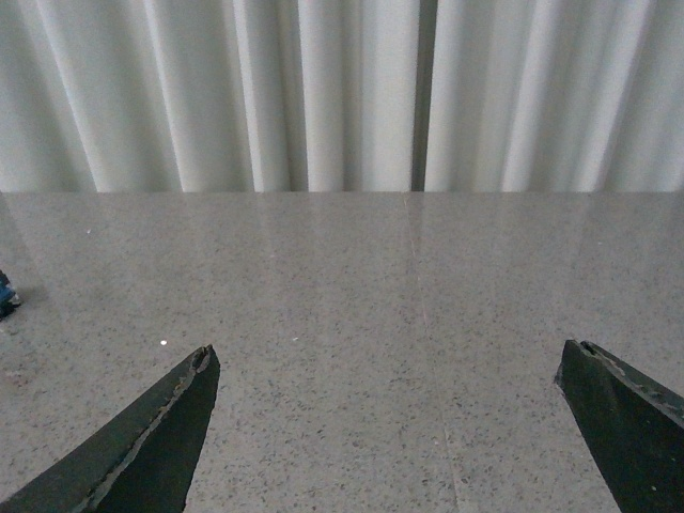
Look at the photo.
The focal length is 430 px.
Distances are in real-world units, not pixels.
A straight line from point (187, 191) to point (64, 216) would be 166 mm long.
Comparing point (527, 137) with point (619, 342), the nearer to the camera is point (619, 342).
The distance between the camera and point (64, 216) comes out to 566 mm.
